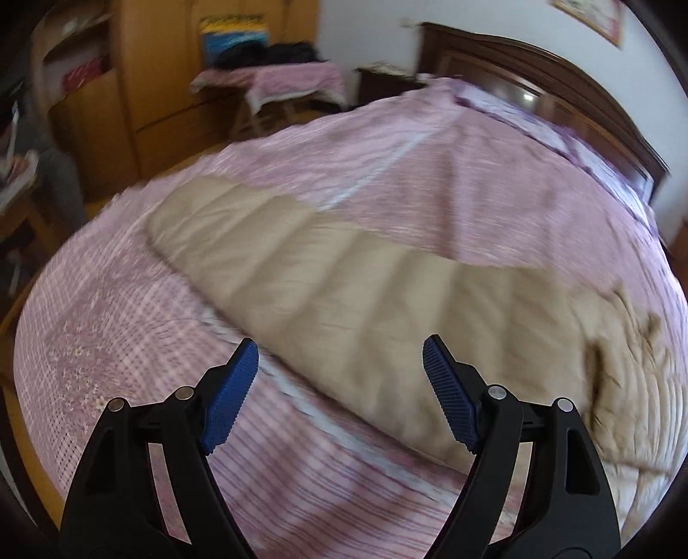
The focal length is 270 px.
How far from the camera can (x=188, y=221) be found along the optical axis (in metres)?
0.205

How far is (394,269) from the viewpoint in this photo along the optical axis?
0.203 metres

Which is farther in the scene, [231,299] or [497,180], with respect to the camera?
[497,180]

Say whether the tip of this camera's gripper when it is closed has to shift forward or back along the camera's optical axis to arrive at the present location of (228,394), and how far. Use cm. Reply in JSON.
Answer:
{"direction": "back", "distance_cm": 5.5}

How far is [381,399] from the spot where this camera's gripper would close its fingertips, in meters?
0.040

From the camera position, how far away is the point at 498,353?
0.133 meters

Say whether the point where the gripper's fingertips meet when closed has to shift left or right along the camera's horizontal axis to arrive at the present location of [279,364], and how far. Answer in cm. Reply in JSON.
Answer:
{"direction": "left", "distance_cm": 3.8}

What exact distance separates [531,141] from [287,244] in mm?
1154

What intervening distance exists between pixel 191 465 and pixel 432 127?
2.419ft

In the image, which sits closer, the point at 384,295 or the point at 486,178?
the point at 384,295

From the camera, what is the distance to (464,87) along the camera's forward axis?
41.68 inches

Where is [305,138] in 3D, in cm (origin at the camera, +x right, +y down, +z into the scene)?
(-5.9, -23.6, 40.6)

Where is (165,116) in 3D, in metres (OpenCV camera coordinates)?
(-0.929, -0.844, 0.970)

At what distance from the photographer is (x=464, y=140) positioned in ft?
1.811

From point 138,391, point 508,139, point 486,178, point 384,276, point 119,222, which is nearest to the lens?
point 138,391

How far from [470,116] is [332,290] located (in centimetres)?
103.1

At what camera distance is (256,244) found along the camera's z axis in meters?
0.198

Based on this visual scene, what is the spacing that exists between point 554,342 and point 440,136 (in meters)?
0.564

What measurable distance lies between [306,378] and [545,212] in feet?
1.579

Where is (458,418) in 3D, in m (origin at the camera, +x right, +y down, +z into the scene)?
(0.038, 0.047, 0.069)

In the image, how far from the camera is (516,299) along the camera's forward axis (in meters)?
0.154

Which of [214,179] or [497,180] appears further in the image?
[497,180]

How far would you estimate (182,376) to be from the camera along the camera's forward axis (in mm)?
138

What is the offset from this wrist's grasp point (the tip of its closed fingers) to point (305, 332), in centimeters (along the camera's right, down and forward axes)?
(-2.1, 0.0, 2.5)

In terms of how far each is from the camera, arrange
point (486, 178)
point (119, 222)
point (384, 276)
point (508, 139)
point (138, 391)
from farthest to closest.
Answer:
point (508, 139) → point (486, 178) → point (119, 222) → point (384, 276) → point (138, 391)

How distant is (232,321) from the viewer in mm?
163

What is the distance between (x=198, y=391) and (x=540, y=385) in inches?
6.47
